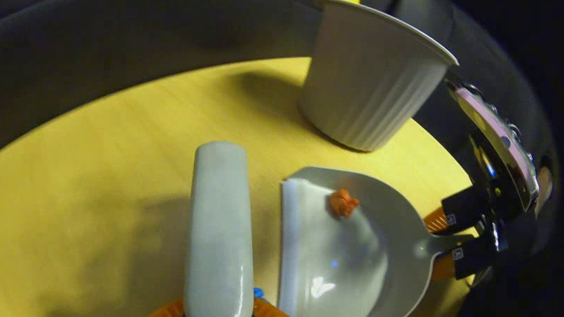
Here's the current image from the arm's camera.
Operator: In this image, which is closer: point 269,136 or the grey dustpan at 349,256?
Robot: the grey dustpan at 349,256
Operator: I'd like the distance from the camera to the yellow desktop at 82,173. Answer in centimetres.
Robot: 18.8 centimetres
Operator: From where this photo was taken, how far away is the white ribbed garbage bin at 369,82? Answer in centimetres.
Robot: 24.7 centimetres
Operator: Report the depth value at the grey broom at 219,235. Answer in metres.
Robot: 0.106 metres
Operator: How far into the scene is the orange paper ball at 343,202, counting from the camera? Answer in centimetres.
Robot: 25.1 centimetres
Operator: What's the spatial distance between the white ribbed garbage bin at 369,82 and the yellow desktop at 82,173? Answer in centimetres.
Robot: 36.8 centimetres
